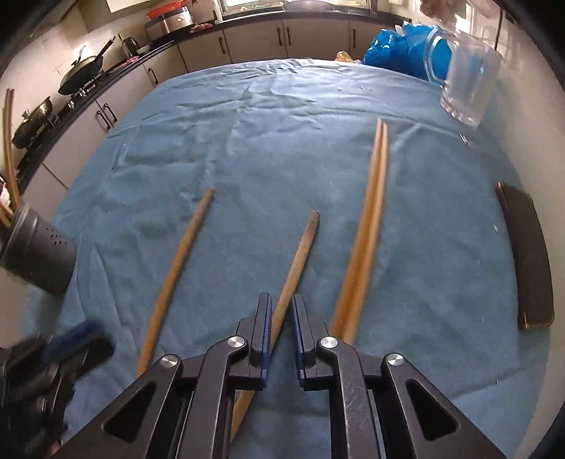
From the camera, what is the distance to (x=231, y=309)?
13.2cm

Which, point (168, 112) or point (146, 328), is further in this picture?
point (168, 112)

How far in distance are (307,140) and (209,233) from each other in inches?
4.94

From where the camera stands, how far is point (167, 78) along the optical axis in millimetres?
937

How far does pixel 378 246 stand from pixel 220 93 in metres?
0.309

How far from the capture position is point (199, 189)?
7.04 inches

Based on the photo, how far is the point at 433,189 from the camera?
15.2 centimetres

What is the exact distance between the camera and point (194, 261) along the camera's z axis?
0.490 ft

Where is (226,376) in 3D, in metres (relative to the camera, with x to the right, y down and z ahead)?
(-0.018, 0.045, 0.063)

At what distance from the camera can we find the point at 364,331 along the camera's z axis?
0.116 metres

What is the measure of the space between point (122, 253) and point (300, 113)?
0.770 ft

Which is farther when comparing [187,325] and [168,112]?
[168,112]

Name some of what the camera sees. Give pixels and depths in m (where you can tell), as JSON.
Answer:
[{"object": "cloth", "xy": [247, 124], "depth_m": 0.214}, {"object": "dark utensil holder", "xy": [35, 247]}, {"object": "glass mug", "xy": [466, 85]}, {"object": "blue bag", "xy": [396, 53]}, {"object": "dark flat case", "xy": [530, 254]}]

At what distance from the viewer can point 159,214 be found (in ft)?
0.567

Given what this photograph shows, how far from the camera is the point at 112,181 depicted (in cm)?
21.2

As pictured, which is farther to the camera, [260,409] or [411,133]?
[411,133]

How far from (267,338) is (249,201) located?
0.111m

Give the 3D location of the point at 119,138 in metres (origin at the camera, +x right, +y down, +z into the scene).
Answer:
(-0.275, -0.183, 0.266)
